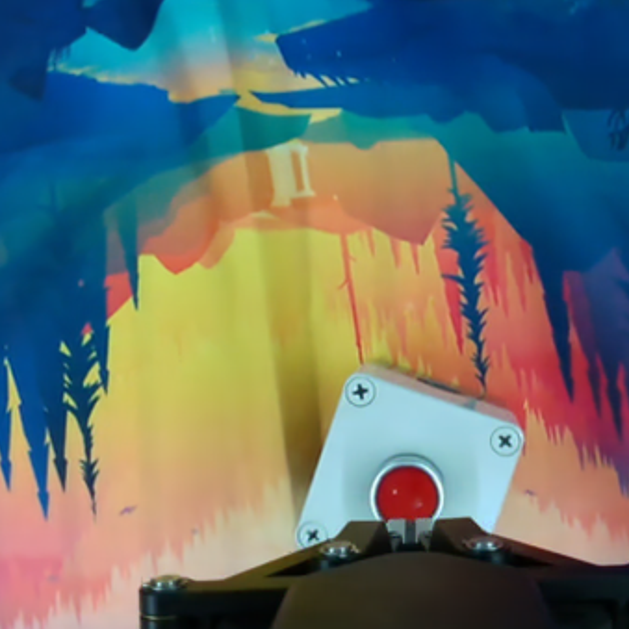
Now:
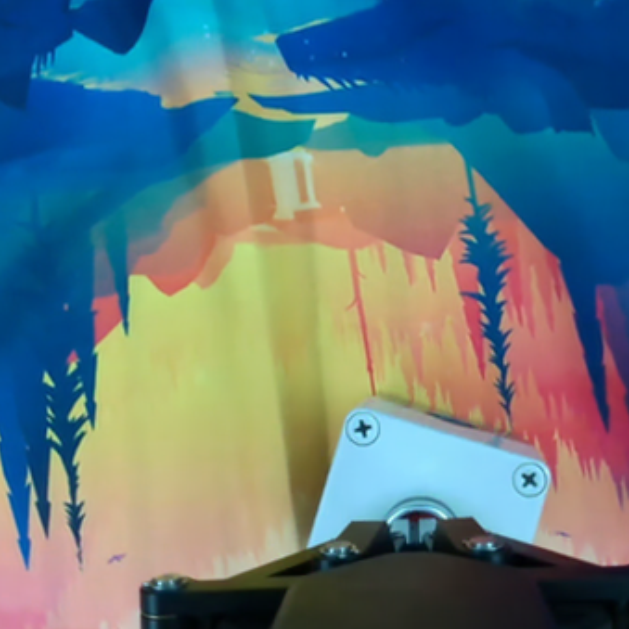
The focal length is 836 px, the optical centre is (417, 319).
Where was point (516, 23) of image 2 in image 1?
[496, 27]
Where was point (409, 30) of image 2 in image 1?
[397, 32]
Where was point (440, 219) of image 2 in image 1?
[424, 208]
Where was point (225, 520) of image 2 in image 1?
[226, 477]
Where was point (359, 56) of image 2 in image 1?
[352, 56]
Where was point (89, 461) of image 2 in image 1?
[102, 422]
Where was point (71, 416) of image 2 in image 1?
[86, 382]
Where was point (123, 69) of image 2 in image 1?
[133, 63]
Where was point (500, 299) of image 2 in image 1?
[477, 281]
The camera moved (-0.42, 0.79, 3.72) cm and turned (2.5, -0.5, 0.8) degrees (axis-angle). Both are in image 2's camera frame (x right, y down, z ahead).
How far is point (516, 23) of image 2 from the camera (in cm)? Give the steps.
In image 1: (496, 27)
Lens distortion: small
Corrected for the turn = (496, 27) rotated by (-2.5, 0.5, -0.8) degrees = (498, 66)
Disparity in y = 66 − 23 = 43 px
Pixels from centre = 66 − 319 = -253 px
Depth = (focal length × move down − pixels from centre × move ahead) / disparity = (836 × 0.79 − (-253) × 3.72) / 43 = (660.44 − (-941.16)) / 43 = 1601.6 / 43 = 37.2 cm
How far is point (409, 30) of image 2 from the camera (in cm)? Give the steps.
In image 1: (397, 32)
Lens distortion: small
Corrected for the turn = (397, 32) rotated by (-2.5, 0.5, -0.8) degrees = (401, 72)
Disparity in y = 72 − 30 = 42 px
Pixels from centre = 72 − 319 = -247 px
Depth = (focal length × move down − pixels from centre × move ahead) / disparity = (836 × 0.79 − (-247) × 3.72) / 42 = (660.44 − (-918.84)) / 42 = 1579.28 / 42 = 37.6 cm
